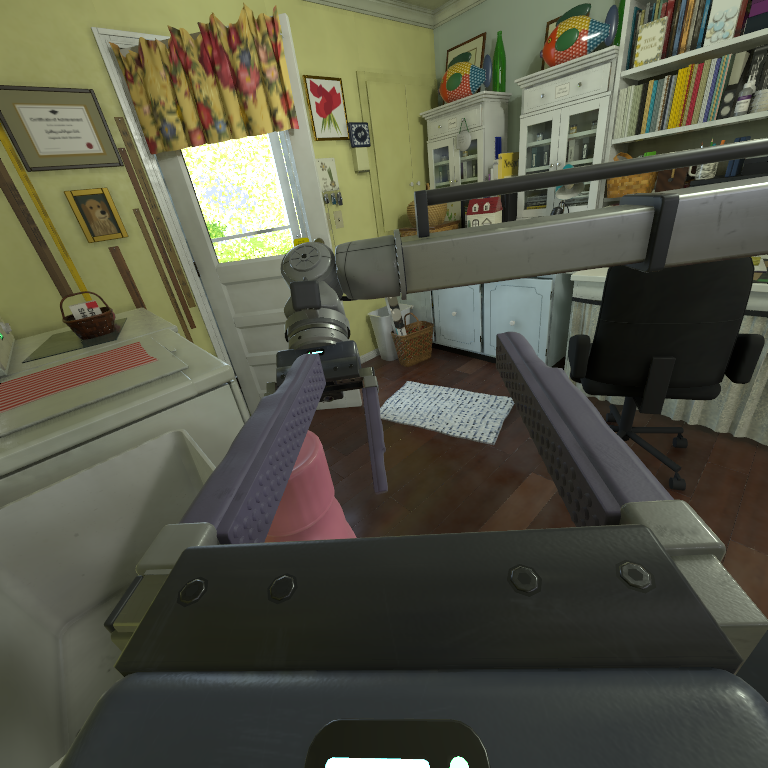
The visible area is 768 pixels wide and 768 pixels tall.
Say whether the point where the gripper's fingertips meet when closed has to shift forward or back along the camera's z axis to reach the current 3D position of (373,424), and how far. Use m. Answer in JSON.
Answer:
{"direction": "forward", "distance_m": 0.166}

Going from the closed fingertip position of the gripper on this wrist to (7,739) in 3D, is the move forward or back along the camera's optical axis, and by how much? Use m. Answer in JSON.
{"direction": "forward", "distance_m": 0.335}

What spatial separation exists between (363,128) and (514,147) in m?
1.137

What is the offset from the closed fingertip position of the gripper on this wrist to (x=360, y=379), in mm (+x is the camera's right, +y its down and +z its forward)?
(-34, 7, 188)

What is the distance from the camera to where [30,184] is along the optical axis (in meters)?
1.575

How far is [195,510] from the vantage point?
3.46 inches

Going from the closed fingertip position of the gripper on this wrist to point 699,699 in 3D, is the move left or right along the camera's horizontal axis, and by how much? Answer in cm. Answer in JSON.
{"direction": "right", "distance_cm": 2.3}

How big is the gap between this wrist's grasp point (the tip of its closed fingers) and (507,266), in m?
0.271

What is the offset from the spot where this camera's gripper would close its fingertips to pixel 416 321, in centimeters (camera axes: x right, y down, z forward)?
(27.5, -53.8, 297.1)

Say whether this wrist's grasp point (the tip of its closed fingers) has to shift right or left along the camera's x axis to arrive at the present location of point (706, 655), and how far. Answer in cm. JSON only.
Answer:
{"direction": "right", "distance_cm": 2.7}

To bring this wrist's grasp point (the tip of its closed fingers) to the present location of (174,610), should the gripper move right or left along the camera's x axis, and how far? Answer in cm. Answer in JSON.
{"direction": "left", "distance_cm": 4.3}

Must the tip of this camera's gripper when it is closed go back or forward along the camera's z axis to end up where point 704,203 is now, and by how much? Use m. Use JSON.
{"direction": "forward", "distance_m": 0.178}

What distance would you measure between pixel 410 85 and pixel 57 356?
9.659 feet

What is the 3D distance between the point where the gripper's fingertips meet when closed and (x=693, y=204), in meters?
0.377

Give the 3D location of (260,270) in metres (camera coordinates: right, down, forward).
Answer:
(-0.721, -0.662, 2.085)

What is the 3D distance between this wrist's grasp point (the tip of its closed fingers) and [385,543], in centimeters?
11.4

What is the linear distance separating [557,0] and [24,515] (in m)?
3.463

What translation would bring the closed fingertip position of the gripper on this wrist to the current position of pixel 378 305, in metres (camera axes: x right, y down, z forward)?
(-0.059, -0.676, 2.960)

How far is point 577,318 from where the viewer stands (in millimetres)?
2034

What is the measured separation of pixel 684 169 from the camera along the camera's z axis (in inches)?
73.84
